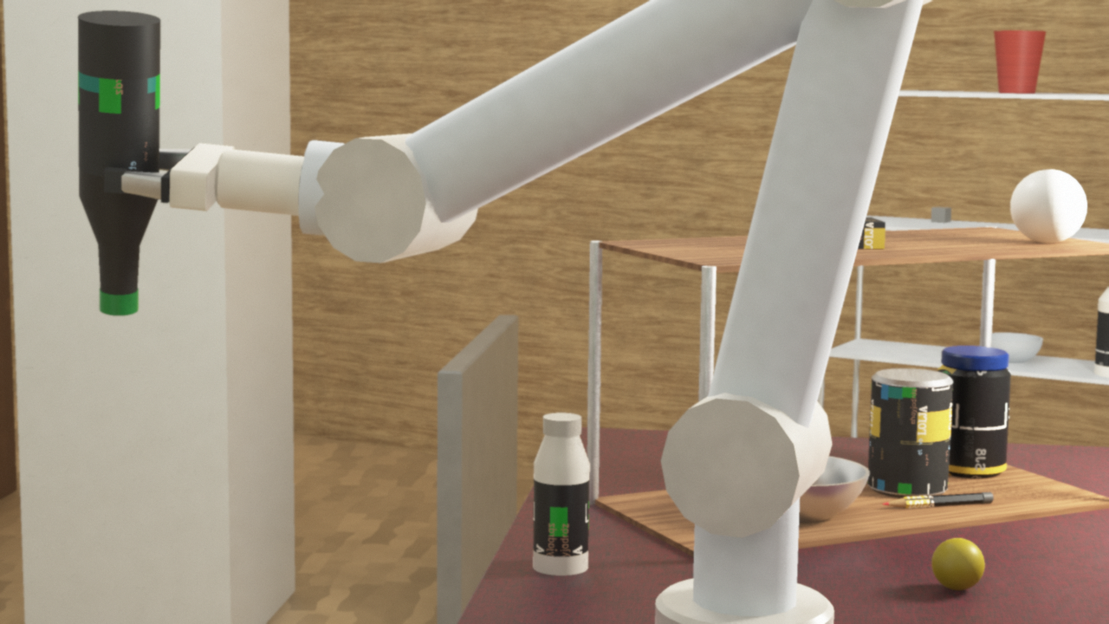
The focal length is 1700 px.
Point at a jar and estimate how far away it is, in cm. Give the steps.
Location: (977, 410)
Edges: (974, 346), (974, 477)
Apparent size = 477 - 346 = 131 px
Actual size: about 12.7 cm
Distance from the camera = focal length * actual size / apparent size = 1700 * 12.7 / 131 = 164.8 cm
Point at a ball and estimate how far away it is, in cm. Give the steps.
Location: (957, 564)
Edges: (931, 564), (983, 564)
Apparent size = 983 - 931 = 52 px
Actual size: about 3.9 cm
Distance from the camera = focal length * actual size / apparent size = 1700 * 3.9 / 52 = 127.5 cm
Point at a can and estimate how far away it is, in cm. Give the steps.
Location: (910, 432)
Edges: (906, 497), (912, 370)
Apparent size = sqrt((912 - 906)^2 + (497 - 370)^2) = 127 px
Actual size: about 11.7 cm
Distance from the camera = focal length * actual size / apparent size = 1700 * 11.7 / 127 = 156.6 cm
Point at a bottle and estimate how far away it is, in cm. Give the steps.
Location: (560, 498)
Edges: (560, 413), (560, 575)
Apparent size = 575 - 413 = 162 px
Actual size: about 12.8 cm
Distance from the camera = focal length * actual size / apparent size = 1700 * 12.8 / 162 = 134.3 cm
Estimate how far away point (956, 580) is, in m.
1.298
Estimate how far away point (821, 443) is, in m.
1.161
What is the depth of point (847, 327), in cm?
399.4
